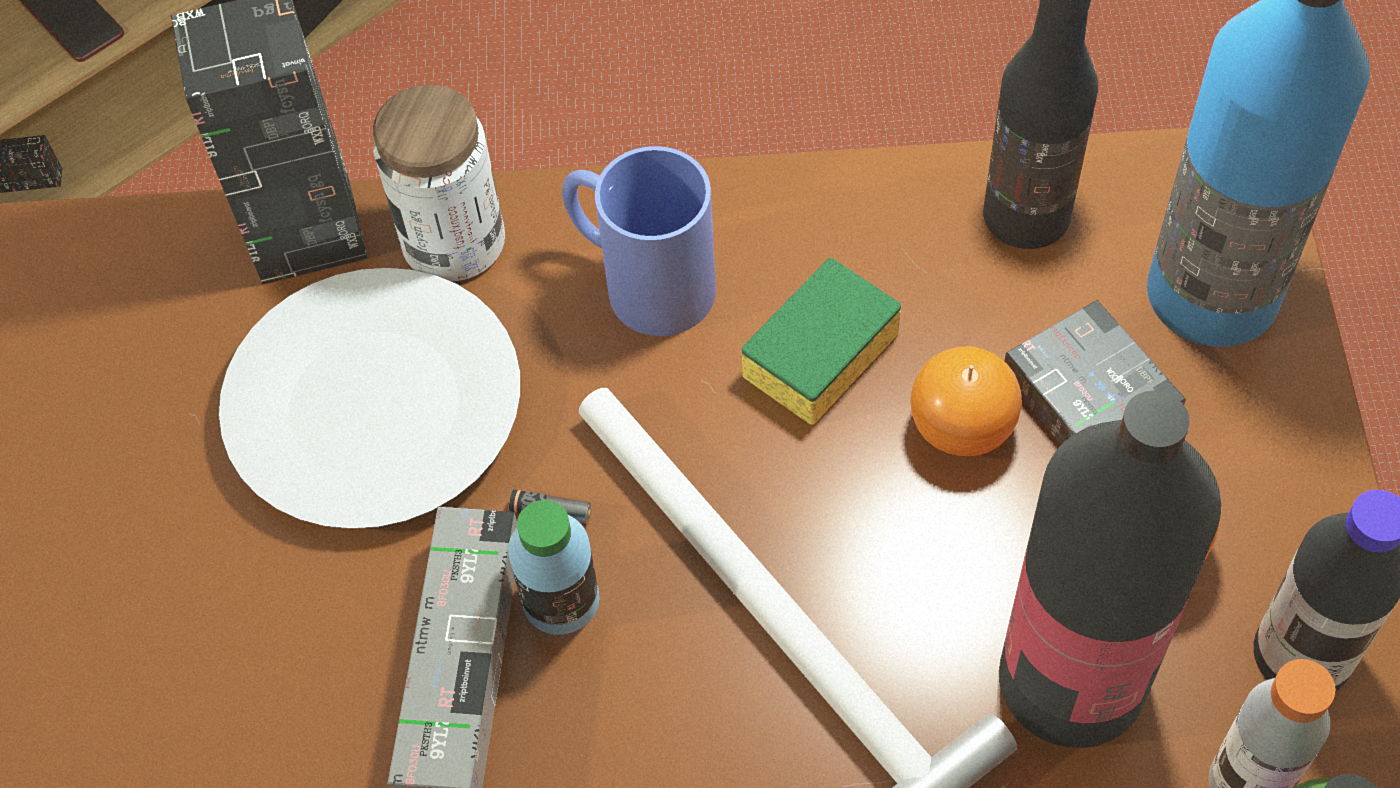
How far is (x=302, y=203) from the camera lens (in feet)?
4.20

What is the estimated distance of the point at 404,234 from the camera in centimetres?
130.0

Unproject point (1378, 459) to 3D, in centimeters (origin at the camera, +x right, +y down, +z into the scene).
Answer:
(79.2, 7.6, 229.4)

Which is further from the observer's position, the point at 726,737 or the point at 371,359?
the point at 371,359

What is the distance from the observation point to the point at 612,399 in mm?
1258

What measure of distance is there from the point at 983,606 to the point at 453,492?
33.6 centimetres

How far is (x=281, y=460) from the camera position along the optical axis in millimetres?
1260

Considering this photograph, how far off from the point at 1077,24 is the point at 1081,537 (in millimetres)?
358

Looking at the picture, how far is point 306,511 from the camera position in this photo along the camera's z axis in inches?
48.53

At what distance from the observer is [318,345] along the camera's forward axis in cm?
130.8

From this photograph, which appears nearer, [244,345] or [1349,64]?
[1349,64]

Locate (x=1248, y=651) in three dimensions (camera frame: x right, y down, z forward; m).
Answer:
(0.329, 0.154, 1.179)

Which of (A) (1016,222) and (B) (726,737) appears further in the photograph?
(A) (1016,222)

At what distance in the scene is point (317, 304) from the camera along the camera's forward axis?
4.314ft

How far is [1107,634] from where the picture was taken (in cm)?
101.2

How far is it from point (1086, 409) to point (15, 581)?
2.234 feet

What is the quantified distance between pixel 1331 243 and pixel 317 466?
1591 millimetres
